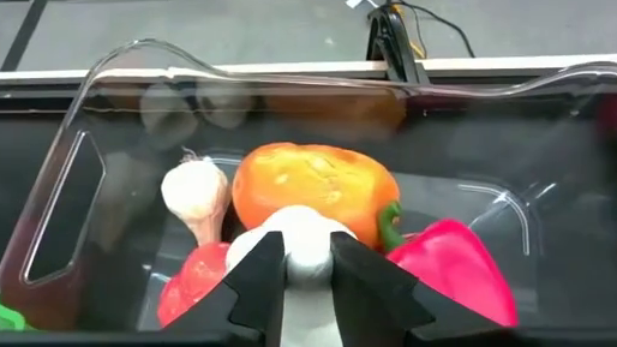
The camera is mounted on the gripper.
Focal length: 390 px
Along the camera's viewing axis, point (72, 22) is 63 in out.
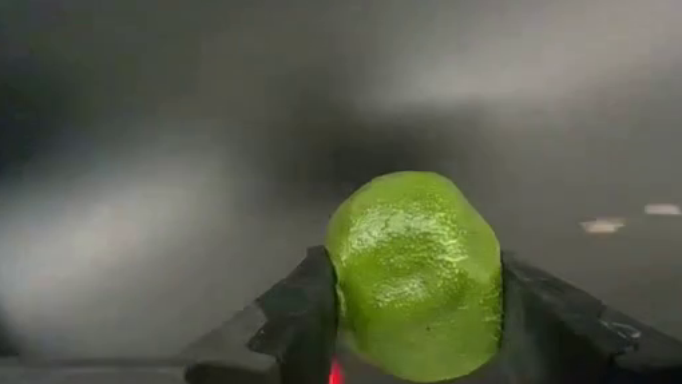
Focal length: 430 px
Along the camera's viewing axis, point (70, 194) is 7 in out.
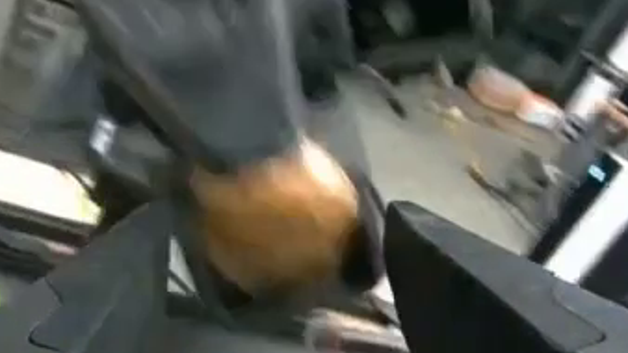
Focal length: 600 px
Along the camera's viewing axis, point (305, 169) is 4 in out.
